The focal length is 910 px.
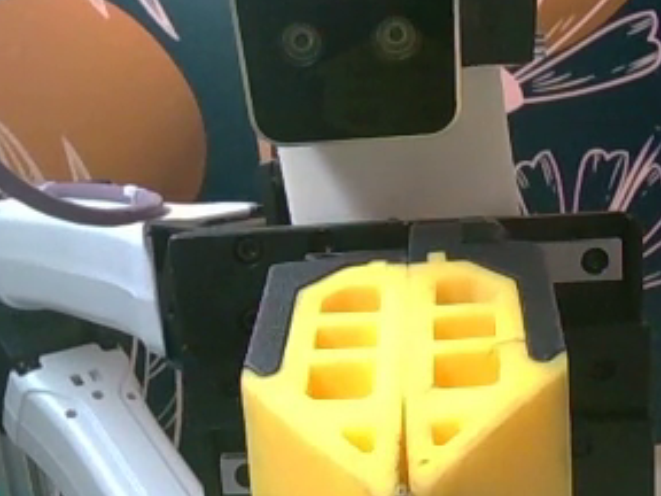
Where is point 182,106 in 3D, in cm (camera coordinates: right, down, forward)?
(-11.3, -10.9, 71.9)

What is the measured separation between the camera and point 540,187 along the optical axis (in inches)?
27.20

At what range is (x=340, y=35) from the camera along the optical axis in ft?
0.584

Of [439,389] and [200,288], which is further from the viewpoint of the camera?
[200,288]

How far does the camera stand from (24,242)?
454 mm

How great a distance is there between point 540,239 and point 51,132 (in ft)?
1.976

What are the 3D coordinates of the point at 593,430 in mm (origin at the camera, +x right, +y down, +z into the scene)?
(56, 39, 187)

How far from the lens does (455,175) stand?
0.244 metres

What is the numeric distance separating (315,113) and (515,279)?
55mm

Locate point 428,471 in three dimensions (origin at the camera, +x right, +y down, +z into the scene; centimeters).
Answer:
(1.2, 2.8, 11.3)

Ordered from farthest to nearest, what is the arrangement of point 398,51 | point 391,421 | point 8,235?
point 8,235 → point 398,51 → point 391,421

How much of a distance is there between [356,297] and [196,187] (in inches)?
22.57

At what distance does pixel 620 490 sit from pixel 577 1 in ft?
1.831

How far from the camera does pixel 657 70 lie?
674mm

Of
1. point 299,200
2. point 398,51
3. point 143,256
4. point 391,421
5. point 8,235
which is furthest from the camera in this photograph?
point 8,235

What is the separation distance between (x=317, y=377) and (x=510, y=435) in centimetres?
3.3

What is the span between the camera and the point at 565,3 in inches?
26.65

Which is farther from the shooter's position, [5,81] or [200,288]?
[5,81]

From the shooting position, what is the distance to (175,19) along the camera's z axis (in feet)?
2.342

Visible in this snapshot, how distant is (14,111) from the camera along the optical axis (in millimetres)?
736

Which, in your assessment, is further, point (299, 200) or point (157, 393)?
point (157, 393)

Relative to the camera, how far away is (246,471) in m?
0.205
